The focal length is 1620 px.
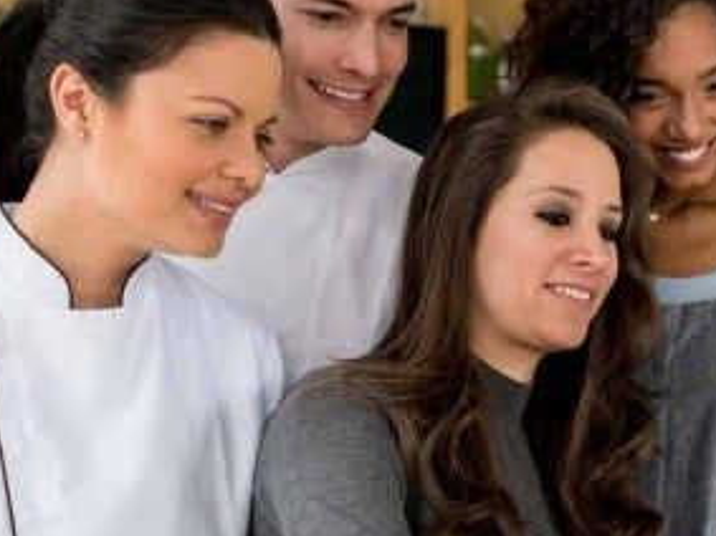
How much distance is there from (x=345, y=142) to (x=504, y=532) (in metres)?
0.59

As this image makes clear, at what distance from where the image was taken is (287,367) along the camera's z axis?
180 cm

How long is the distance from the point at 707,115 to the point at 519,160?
1.14 ft

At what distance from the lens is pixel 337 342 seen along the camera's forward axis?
1827 mm

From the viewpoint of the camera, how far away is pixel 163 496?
1.44 metres

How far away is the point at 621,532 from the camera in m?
1.56

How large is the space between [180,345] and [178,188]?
6.5 inches

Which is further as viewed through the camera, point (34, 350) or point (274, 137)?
point (274, 137)

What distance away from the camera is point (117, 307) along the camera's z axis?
4.95ft

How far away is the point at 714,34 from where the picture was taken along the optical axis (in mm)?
1812

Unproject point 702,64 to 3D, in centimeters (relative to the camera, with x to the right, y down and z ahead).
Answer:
(38, -23, 180)

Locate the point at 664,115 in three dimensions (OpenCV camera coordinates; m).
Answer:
(0.34, -0.17, 1.81)

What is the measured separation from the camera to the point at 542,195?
1.54 meters

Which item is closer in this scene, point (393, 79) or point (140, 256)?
point (140, 256)

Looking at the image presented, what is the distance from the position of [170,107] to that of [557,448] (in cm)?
51

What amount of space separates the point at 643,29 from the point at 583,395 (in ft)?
1.43

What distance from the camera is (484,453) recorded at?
1458 mm

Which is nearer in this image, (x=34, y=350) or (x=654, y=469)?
(x=34, y=350)

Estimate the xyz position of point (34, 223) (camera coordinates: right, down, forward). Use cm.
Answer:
(-28, -4, 149)

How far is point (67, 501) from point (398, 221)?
0.62 meters

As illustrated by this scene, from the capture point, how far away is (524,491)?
1513mm
